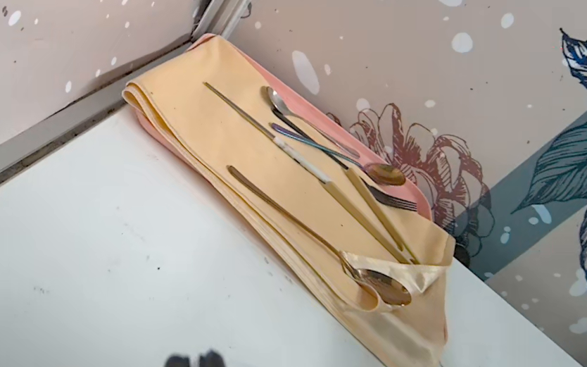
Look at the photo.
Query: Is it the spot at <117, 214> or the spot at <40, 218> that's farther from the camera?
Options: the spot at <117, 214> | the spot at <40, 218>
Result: the spot at <117, 214>
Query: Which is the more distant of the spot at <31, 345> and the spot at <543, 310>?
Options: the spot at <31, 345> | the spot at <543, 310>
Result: the spot at <543, 310>
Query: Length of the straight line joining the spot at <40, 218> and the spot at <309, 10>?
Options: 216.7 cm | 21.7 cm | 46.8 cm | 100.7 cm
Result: 46.8 cm
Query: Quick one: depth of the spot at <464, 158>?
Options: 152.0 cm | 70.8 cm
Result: 70.8 cm
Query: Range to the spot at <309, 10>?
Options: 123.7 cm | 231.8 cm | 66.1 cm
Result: 66.1 cm
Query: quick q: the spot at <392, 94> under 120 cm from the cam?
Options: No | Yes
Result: Yes
